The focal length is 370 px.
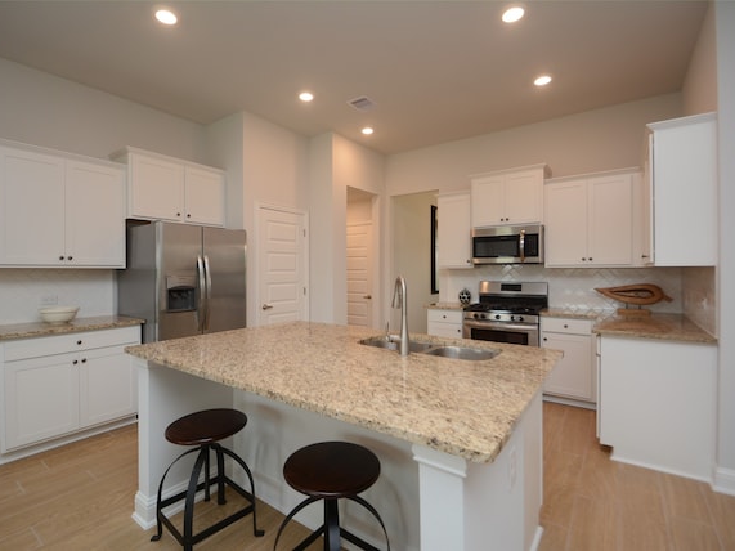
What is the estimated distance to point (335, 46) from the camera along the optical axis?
9.16 ft

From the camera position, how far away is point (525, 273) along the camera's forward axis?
4.34m

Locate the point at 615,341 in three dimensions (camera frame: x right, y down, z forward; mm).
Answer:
(1693, 452, 2578)

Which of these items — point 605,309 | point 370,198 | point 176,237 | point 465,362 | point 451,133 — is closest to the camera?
point 465,362

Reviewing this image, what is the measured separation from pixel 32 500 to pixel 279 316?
2.50 m

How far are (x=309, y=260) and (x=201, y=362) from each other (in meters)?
3.11

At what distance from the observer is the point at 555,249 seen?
12.8ft

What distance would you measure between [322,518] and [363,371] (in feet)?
2.96

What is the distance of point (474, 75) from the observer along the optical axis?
3.22 meters

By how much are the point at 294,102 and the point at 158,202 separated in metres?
1.63

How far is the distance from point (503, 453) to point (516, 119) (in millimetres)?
3912

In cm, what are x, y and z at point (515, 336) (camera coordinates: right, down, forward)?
(150, 62, 380)

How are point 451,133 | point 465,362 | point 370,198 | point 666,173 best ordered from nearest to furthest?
point 465,362 < point 666,173 < point 451,133 < point 370,198

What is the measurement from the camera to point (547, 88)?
347 cm

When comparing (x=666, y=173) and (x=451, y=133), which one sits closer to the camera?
(x=666, y=173)

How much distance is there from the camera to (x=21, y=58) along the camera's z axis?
285cm

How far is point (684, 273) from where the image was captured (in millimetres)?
3519

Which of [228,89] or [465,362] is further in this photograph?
[228,89]

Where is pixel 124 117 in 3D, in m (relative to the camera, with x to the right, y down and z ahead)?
(-2.39, -1.55, 3.55)

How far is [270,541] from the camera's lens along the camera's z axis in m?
1.78

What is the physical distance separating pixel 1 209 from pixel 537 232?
4594 mm

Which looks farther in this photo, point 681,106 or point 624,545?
point 681,106

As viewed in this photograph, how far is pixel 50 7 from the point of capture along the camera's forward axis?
2.28 m
